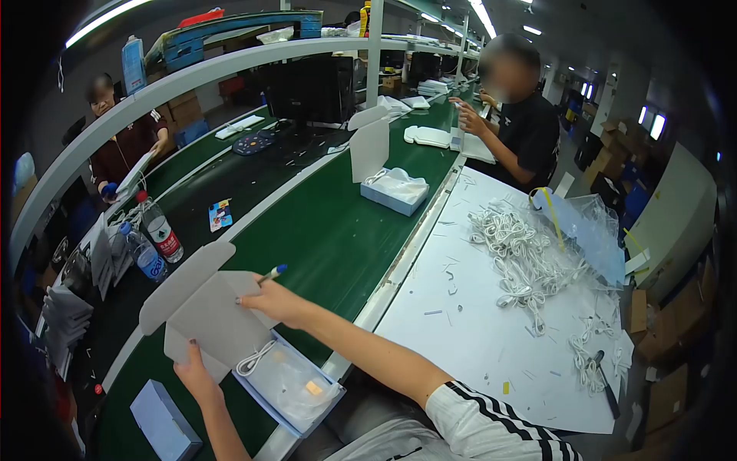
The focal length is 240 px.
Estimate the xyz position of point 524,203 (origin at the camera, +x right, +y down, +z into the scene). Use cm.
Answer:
(55.3, -13.4, 73.3)

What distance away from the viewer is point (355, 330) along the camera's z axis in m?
0.313

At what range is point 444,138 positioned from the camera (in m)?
0.987

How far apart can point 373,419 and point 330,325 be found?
0.344 meters

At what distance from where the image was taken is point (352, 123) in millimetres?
529

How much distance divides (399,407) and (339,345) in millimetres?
310

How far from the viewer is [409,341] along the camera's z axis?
430 millimetres

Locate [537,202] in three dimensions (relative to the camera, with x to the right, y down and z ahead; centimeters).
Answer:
(55.0, -12.5, 64.7)

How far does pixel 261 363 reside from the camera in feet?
1.114

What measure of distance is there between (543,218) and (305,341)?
0.811 metres

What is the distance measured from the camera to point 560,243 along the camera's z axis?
0.582 m

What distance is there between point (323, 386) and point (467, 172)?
83.0cm

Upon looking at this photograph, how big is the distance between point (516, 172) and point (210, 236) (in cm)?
107.6

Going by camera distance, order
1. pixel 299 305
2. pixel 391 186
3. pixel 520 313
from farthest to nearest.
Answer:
1. pixel 391 186
2. pixel 520 313
3. pixel 299 305

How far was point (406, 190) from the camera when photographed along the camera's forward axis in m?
0.647

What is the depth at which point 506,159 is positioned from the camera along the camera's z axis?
788mm

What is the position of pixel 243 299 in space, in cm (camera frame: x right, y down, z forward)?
(-18.6, 8.6, 29.6)

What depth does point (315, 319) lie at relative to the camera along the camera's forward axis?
0.312 m

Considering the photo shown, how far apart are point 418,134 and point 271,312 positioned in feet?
3.184

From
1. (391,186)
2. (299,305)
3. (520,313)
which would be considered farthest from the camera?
(391,186)

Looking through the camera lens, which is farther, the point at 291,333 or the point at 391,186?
the point at 391,186

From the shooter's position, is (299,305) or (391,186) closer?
(299,305)
